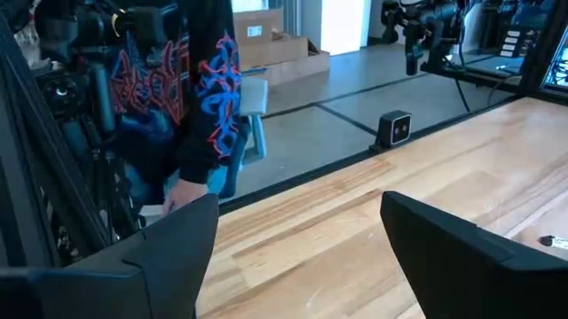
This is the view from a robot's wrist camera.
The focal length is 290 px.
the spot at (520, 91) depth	68 cm
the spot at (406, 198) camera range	10 cm
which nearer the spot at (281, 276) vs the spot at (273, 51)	The spot at (281, 276)
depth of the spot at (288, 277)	29 cm
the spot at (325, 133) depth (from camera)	213 cm
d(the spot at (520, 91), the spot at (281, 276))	74 cm
